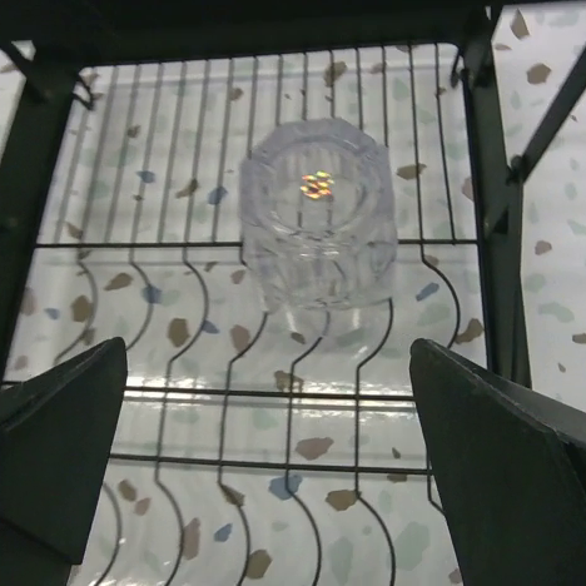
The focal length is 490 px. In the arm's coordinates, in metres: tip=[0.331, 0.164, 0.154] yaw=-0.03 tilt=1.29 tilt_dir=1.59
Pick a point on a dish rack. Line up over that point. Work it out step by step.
Dish rack: pixel (271, 463)
Where the gripper would land: (310, 423)
Offset right in the image ~ -0.023 m
Offset up in the image ~ -0.022 m
Image right, in the arm's axes = (cos(yaw), sin(yaw)) = (cos(-0.03), sin(-0.03)) = (1.000, -0.030)
Image up, in the arm's axes = (-sin(yaw), cos(yaw)) = (0.030, 1.000)
Move = offset right * image right + offset up * image up = -0.023 * (1.000, -0.030) + (-0.022) * (0.030, 1.000) = (-0.024, -0.021) m
Goal = tip + move = (0.331, 0.164) + (-0.024, -0.021) = (0.307, 0.143) m
Length of the move = sqrt((-0.024)**2 + (-0.021)**2) = 0.032 m
Lined up already (within 0.02 m)? 0.032 >= 0.02, so no
